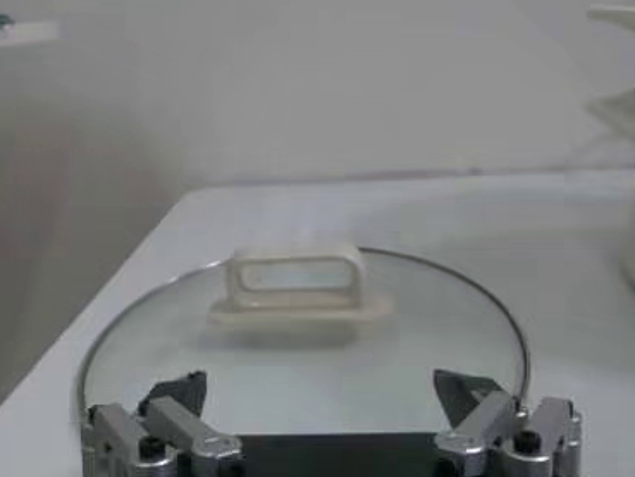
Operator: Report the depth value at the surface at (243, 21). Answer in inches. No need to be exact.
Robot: 25 inches.
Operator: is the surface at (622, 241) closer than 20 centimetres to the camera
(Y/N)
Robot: N.
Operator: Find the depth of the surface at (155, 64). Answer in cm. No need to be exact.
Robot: 65 centimetres.
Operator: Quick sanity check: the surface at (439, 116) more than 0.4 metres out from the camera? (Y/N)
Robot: Y.
